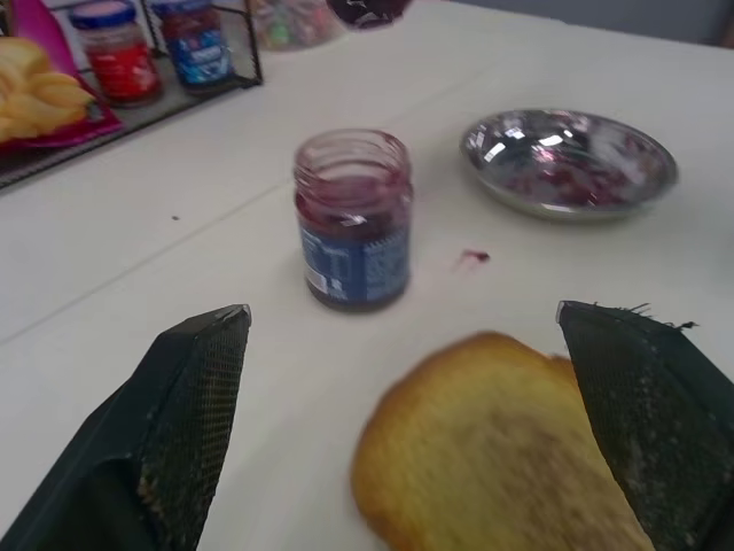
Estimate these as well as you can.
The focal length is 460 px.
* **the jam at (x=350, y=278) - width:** 51 mm
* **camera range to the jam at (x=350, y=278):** 220 mm
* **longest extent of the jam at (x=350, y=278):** 90 mm
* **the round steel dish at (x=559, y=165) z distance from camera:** 338 mm
